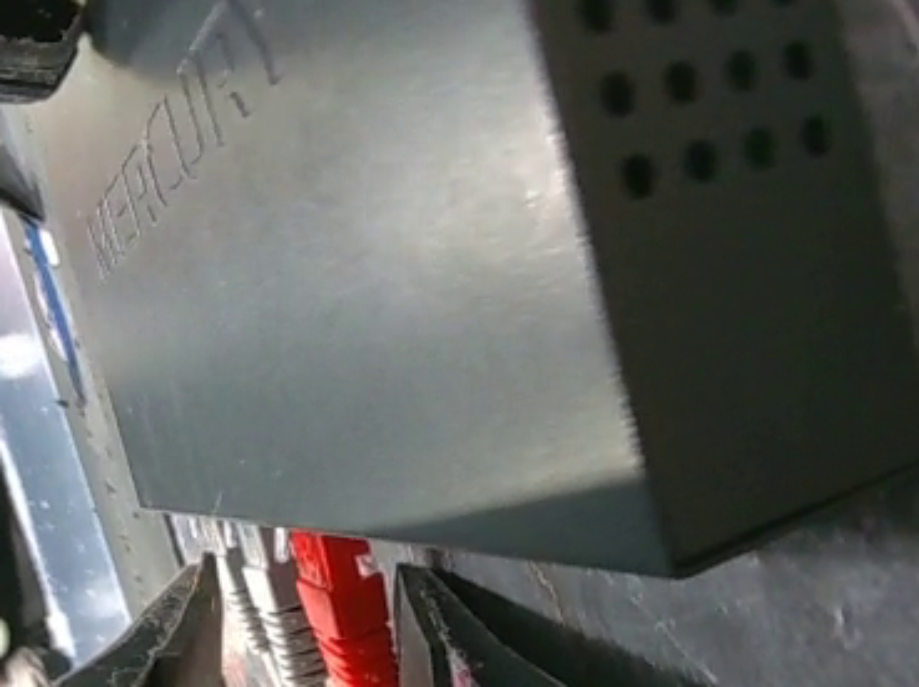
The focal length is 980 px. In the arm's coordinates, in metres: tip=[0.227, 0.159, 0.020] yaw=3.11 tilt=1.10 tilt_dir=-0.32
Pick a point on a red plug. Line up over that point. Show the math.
Red plug: pixel (349, 653)
Where the gripper would land: (309, 596)
Error right in the picture ≈ 0.012 m
Error up in the picture ≈ -0.002 m
Picture right, in the arm's axes = (cos(yaw), sin(yaw)) = (cos(3.11), sin(3.11)) = (-1.000, 0.032)
Picture up, in the arm's axes = (-sin(yaw), cos(yaw)) = (-0.032, -1.000)
Move = error right * picture right + error up * picture up = 0.012 * (-1.000, 0.032) + (-0.002) * (-0.032, -1.000) = (-0.012, 0.002) m
Target = tip + move = (0.227, 0.159) + (-0.012, 0.002) = (0.215, 0.161) m
Length of the move = sqrt((-0.012)^2 + 0.002^2) = 0.012 m
Lined up already (within 0.02 m)? 0.012 < 0.02, so yes
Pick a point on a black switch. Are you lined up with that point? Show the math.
Black switch: pixel (476, 237)
Where the gripper would land: (309, 596)
Error right in the picture ≈ 0.048 m
Error up in the picture ≈ 0.077 m
Picture right, in the arm's axes = (cos(yaw), sin(yaw)) = (cos(3.11), sin(3.11)) = (-1.000, 0.032)
Picture up, in the arm's axes = (-sin(yaw), cos(yaw)) = (-0.032, -1.000)
Move = error right * picture right + error up * picture up = 0.048 * (-1.000, 0.032) + 0.077 * (-0.032, -1.000) = (-0.050, -0.075) m
Target = tip + move = (0.227, 0.159) + (-0.050, -0.075) = (0.177, 0.084) m
Length of the move = sqrt((-0.050)^2 + (-0.075)^2) = 0.090 m
Lined up (within 0.02 m)? 0.090 >= 0.02, so no
